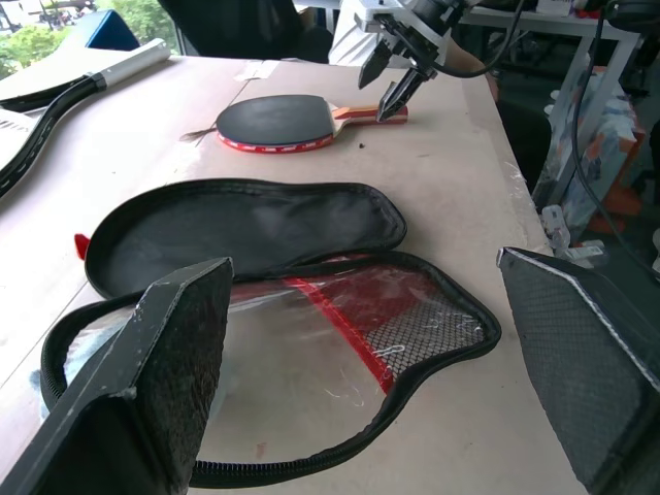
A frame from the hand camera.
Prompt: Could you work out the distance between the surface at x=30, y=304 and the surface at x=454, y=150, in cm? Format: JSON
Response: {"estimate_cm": 44.4}

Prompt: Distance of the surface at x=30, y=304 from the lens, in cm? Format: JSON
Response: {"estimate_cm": 30.6}

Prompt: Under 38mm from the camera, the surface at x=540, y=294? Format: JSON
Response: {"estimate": false}

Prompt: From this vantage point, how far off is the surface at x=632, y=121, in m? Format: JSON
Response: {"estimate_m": 1.206}

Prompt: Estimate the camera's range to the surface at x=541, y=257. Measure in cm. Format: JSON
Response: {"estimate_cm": 8.8}

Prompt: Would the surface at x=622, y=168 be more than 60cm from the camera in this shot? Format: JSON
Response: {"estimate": true}

